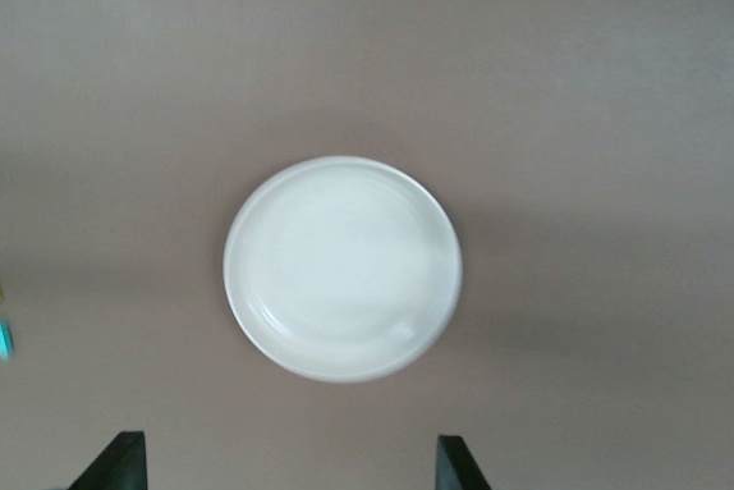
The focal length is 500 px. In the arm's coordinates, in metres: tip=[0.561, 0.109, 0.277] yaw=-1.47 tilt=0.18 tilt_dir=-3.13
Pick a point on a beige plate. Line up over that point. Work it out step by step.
Beige plate: at (343, 268)
Spot straight below the gripper: (316, 242)
Error right in the image ≈ 0.023 m
Error up in the image ≈ -0.023 m
Image right, in the arm's axes = (cos(yaw), sin(yaw)) = (cos(-1.47), sin(-1.47)) = (0.101, -0.995)
Image up, in the arm's axes = (-sin(yaw), cos(yaw)) = (0.995, 0.101)
Move = error right × image right + error up × image up = 0.023 × (0.101, -0.995) + (-0.023) × (0.995, 0.101) = (-0.021, -0.025) m
Target = tip + move = (0.561, 0.109) + (-0.021, -0.025) = (0.540, 0.084) m
Distance to move = √((-0.021)² + (-0.025)²) = 0.033 m
Lined up before moving (within 0.02 m)? 0.033 ≥ 0.02, so no
